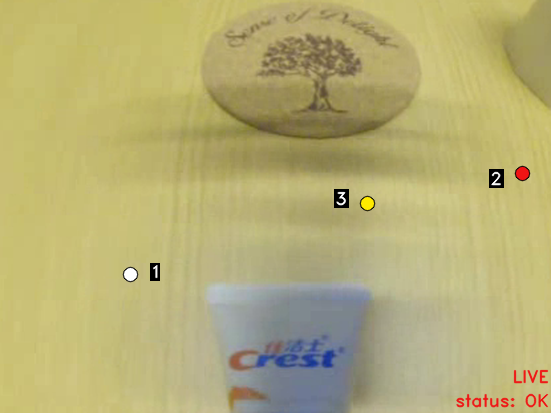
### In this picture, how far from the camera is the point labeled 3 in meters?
approximately 0.164 metres

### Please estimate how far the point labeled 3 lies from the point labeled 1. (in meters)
approximately 0.097 metres

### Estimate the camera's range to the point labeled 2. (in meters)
approximately 0.170 metres

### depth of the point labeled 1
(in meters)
approximately 0.155 metres

